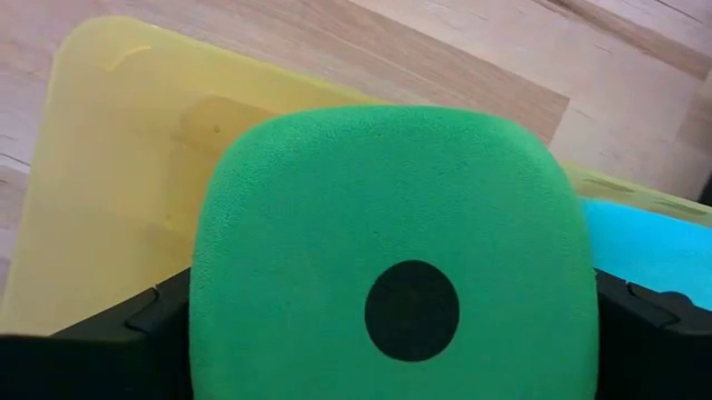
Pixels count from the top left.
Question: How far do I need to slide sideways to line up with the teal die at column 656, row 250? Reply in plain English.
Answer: 7.9 cm to the right.

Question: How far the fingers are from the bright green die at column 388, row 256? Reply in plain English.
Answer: Around 4.7 cm to the bright green die at column 388, row 256.

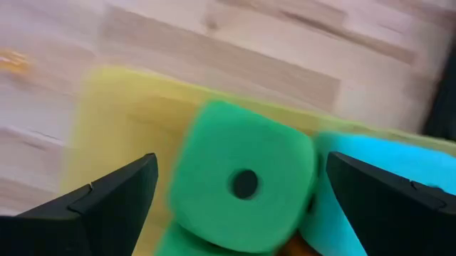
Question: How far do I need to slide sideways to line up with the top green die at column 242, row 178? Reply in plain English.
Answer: 0.2 cm to the left.

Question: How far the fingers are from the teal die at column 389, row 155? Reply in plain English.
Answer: Around 8.6 cm to the teal die at column 389, row 155.

